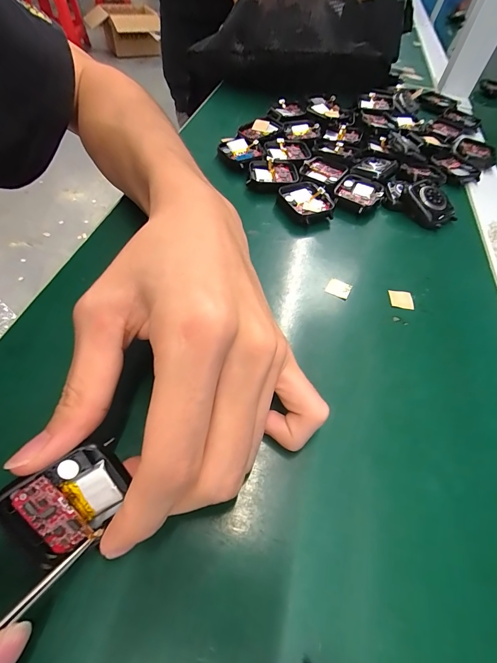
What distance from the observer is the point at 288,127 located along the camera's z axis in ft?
1.117

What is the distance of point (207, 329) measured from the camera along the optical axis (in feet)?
0.331

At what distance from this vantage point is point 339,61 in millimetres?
362

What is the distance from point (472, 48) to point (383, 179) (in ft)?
1.109

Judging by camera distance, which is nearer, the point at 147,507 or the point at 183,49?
the point at 147,507

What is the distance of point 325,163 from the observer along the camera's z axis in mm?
299

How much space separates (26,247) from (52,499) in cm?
145.9

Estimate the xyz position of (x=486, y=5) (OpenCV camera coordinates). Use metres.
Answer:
(0.287, -0.392, 0.382)

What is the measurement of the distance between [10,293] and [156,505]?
1.358 m

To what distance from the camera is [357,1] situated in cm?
41.2

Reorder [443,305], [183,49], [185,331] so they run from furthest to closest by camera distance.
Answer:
[183,49] > [443,305] > [185,331]

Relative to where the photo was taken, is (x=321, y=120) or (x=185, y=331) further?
(x=321, y=120)

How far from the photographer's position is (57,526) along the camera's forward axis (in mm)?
120

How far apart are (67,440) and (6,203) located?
1755 millimetres

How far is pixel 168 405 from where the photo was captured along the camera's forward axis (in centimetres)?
10.0

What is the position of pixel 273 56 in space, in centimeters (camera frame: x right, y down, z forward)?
(3.0, -32.5, 37.5)

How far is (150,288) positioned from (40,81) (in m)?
0.238

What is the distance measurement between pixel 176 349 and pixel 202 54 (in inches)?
18.73

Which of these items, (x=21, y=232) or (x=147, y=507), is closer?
(x=147, y=507)

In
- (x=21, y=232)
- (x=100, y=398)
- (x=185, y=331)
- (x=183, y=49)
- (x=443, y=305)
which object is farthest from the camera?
(x=21, y=232)

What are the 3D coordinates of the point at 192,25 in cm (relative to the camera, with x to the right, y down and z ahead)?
(-13.8, -75.7, 78.5)

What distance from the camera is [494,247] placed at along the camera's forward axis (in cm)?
25.7

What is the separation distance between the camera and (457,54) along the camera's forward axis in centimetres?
44.1
